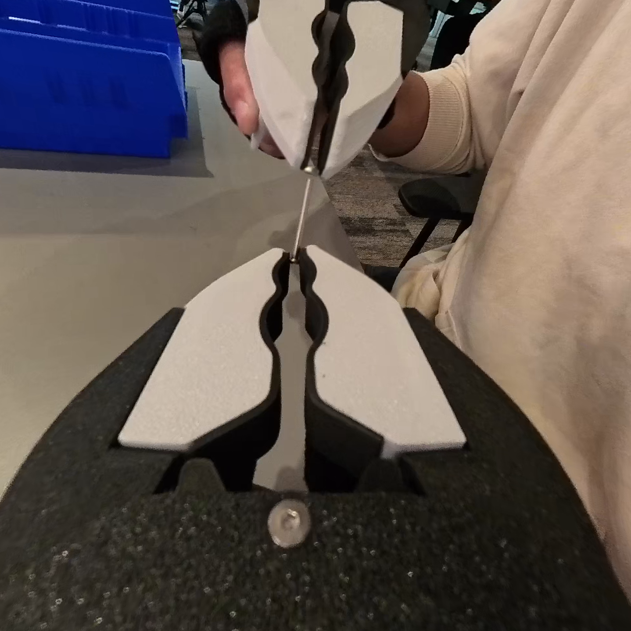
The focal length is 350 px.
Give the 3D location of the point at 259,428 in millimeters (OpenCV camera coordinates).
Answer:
(-12, 22, 72)

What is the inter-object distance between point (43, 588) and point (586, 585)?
0.069 metres

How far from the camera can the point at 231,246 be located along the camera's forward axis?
0.959 feet

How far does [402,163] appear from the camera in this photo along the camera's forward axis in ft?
1.336

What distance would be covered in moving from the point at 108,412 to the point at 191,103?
1.580ft

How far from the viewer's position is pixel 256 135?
0.496 ft

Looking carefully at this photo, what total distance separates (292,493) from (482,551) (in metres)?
0.026

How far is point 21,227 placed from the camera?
24.8 cm

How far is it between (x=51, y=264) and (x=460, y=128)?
412 mm

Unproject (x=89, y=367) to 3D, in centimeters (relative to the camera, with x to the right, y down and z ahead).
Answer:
(-13.4, 2.9, 20.5)

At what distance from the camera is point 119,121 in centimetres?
29.6

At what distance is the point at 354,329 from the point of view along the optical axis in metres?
0.090

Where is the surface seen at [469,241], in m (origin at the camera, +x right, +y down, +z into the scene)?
(0.171, -0.087, 0.401)

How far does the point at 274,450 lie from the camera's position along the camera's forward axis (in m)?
0.207

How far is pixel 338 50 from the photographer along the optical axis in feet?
0.467

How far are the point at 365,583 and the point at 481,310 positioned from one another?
13.45 inches

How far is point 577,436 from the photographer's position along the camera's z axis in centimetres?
30.1
